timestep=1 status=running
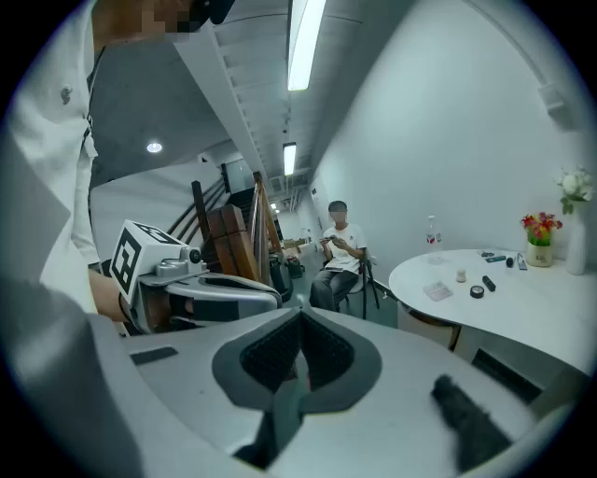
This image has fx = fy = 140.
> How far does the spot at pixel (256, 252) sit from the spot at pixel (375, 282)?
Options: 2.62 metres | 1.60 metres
1.60 metres
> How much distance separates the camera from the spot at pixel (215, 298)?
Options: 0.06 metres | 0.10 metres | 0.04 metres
0.10 metres
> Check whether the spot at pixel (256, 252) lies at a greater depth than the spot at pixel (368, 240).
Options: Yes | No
No
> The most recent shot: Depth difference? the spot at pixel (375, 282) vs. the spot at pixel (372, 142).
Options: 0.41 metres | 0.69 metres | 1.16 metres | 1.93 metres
0.69 metres
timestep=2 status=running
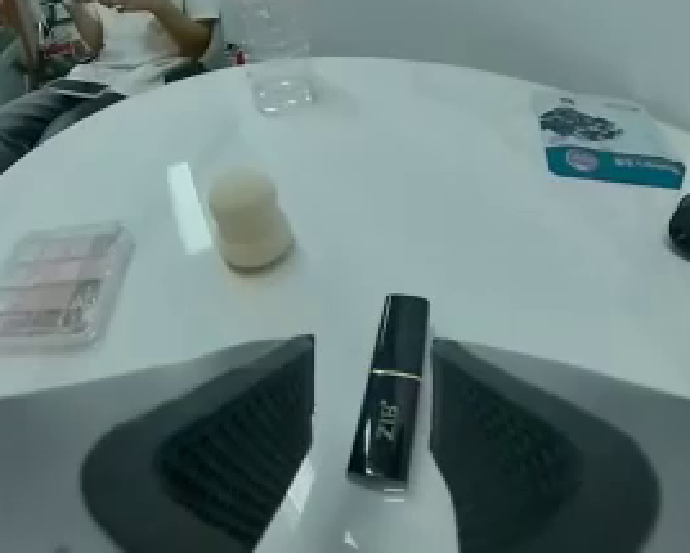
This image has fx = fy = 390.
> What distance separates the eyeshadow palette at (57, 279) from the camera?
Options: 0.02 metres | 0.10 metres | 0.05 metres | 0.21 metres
0.21 metres
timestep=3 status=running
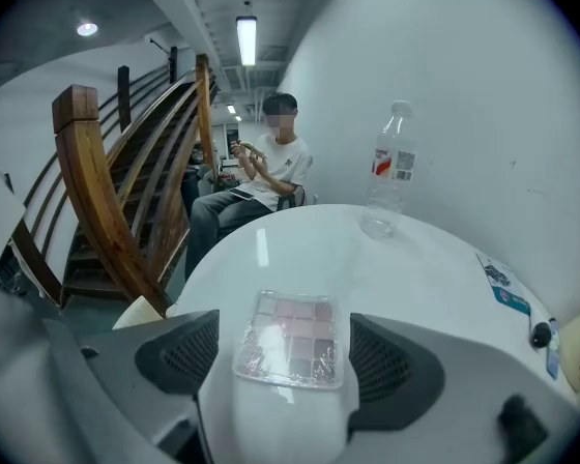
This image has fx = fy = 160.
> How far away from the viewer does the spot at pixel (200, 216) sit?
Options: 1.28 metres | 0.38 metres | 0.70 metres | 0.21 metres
0.70 metres
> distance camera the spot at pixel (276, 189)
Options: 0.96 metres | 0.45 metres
0.96 metres
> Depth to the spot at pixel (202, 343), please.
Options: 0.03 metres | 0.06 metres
0.06 metres
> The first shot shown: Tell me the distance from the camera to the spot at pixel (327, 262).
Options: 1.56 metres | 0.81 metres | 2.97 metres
1.56 metres
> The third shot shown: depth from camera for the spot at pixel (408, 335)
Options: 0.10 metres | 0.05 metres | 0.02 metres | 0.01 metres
0.05 metres
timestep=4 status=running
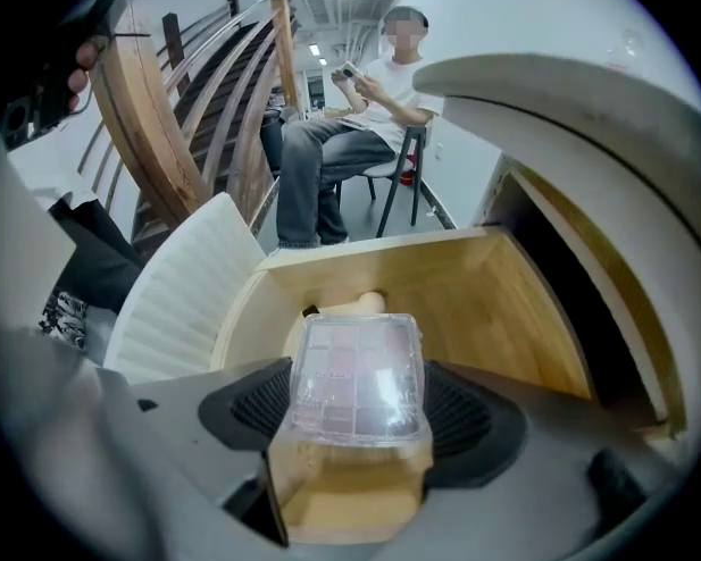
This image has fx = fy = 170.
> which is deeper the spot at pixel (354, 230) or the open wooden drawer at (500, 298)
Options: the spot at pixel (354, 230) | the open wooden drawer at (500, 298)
the spot at pixel (354, 230)
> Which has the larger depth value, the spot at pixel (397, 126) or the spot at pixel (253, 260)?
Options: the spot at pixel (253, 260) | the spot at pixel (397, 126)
the spot at pixel (397, 126)
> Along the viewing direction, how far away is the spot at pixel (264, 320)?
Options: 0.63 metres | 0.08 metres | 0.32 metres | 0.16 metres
0.16 metres
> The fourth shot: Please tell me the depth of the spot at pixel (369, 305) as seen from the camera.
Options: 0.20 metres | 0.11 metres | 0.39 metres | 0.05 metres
0.20 metres
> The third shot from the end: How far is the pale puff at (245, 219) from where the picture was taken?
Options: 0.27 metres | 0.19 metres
0.19 metres
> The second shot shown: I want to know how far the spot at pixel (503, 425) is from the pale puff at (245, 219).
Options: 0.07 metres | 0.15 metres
0.15 metres
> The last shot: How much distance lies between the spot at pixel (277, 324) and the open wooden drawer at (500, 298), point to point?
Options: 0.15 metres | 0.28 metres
0.28 metres
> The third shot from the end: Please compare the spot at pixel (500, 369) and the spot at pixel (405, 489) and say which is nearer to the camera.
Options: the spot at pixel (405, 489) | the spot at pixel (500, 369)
the spot at pixel (500, 369)
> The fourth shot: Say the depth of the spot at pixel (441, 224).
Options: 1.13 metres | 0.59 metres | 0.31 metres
1.13 metres
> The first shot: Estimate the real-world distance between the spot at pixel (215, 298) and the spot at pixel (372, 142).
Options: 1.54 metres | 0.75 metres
1.54 metres
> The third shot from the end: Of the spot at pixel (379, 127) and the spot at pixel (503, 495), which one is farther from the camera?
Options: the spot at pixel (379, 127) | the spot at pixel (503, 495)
the spot at pixel (379, 127)
